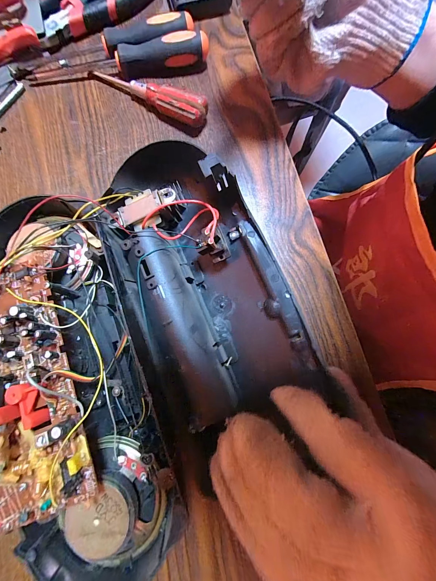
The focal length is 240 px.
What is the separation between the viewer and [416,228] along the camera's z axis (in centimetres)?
19.7

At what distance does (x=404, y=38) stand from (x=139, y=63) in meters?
0.232

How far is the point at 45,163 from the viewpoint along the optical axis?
0.234m

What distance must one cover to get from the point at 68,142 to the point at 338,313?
0.318 meters

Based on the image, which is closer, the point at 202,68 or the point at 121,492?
the point at 121,492

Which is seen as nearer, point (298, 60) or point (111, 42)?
point (298, 60)

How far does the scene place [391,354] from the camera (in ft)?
0.855

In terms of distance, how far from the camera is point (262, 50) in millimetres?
205

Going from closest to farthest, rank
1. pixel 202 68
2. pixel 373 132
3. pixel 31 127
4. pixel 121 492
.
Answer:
1. pixel 121 492
2. pixel 31 127
3. pixel 202 68
4. pixel 373 132

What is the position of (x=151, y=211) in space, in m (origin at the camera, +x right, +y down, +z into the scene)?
(-0.055, -0.063, 0.191)

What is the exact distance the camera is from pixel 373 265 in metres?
0.259

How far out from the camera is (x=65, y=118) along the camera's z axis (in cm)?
24.4

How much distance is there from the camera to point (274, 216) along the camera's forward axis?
246 mm

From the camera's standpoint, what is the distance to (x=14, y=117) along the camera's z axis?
23.8 centimetres

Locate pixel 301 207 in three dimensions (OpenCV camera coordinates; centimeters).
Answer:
(8.0, -8.1, 24.8)

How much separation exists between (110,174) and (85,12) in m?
0.186

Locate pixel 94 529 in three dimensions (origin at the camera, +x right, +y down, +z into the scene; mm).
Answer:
(-74, 142, 140)

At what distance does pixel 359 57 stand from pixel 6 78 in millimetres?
342

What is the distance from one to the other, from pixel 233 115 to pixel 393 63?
135mm

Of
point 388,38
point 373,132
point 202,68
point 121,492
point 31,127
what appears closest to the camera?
point 121,492

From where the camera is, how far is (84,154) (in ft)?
0.784

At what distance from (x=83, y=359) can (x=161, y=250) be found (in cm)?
10.0
